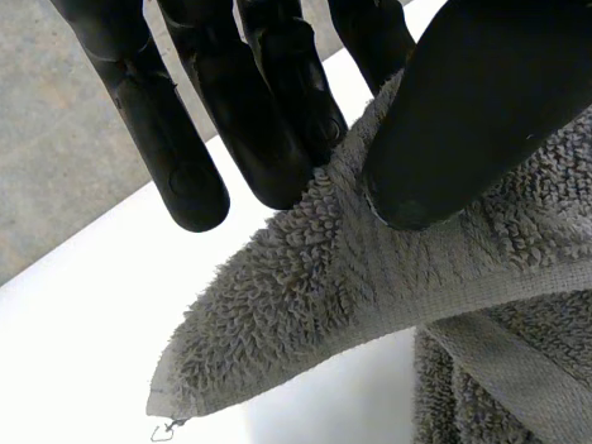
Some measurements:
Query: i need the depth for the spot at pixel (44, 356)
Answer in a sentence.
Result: The distance between the lens and the spot at pixel (44, 356) is 460 millimetres.
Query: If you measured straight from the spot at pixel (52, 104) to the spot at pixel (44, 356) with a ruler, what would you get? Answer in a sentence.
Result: As the crow flies, the spot at pixel (52, 104) to the spot at pixel (44, 356) is 308 millimetres.
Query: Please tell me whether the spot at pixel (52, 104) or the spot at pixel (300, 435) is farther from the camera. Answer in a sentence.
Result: Between the spot at pixel (52, 104) and the spot at pixel (300, 435), the more distant from the lens is the spot at pixel (52, 104).
